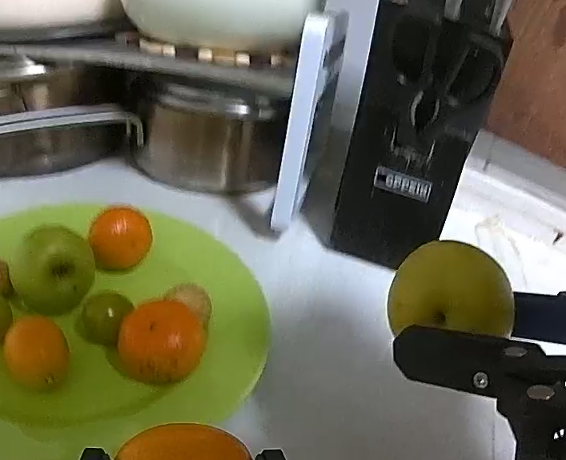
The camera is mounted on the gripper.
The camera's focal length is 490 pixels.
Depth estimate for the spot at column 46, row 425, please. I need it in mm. 193 millimeters
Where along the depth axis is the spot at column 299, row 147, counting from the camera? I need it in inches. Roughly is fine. 13 inches
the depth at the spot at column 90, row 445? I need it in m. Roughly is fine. 0.18 meters
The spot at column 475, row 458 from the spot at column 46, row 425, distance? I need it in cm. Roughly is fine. 23 centimeters
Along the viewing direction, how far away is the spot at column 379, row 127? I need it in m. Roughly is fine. 0.35 meters
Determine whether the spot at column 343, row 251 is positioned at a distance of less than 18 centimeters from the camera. no
